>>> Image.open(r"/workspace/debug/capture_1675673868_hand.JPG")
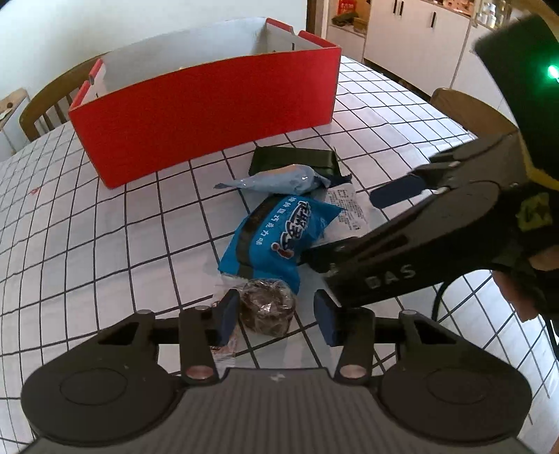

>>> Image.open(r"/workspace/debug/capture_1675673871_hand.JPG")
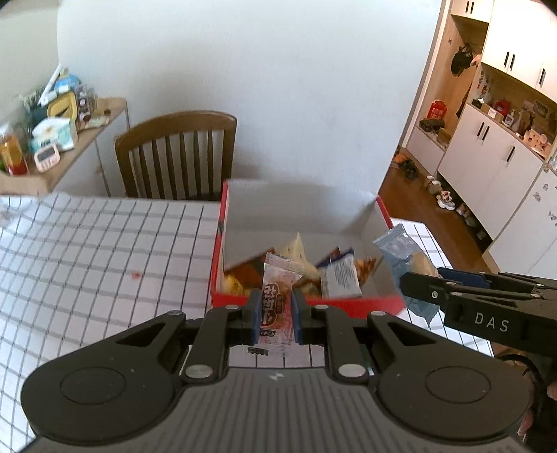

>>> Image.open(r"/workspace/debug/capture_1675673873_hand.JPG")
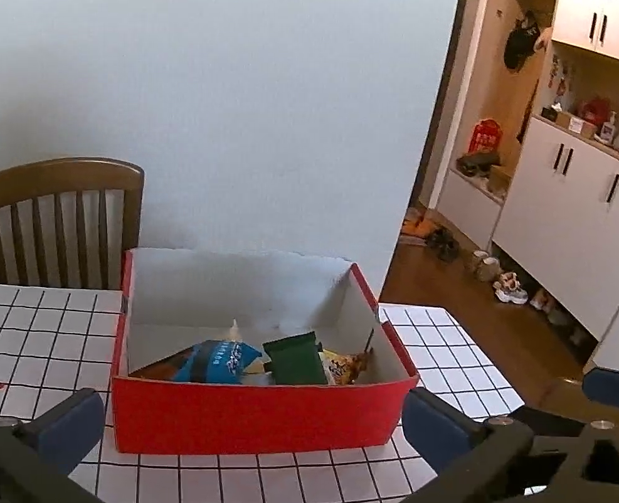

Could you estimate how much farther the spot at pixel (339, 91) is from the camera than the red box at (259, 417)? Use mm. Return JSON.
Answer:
{"value_mm": 830}
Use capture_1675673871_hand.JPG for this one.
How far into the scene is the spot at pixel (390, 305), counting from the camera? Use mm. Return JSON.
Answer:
{"value_mm": 319}
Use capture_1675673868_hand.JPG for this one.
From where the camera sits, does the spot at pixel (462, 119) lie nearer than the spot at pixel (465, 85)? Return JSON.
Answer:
{"value": true}
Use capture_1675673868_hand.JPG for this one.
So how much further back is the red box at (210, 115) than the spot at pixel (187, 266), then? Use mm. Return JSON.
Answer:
{"value_mm": 34}
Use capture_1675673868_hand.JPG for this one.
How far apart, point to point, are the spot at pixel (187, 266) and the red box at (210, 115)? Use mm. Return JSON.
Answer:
{"value_mm": 146}
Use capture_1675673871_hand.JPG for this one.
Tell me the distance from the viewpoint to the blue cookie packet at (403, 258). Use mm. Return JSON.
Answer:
{"value_mm": 188}
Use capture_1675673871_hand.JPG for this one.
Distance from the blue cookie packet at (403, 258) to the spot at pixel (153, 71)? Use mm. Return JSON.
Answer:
{"value_mm": 1088}
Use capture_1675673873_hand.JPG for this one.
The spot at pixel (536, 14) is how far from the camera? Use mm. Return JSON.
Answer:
{"value_mm": 2589}
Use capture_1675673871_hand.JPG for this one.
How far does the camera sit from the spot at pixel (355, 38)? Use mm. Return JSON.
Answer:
{"value_mm": 793}
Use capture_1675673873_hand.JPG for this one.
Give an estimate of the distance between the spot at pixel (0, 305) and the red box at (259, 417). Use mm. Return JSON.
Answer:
{"value_mm": 395}
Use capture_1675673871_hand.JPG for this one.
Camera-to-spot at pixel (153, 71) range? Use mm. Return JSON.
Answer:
{"value_mm": 815}
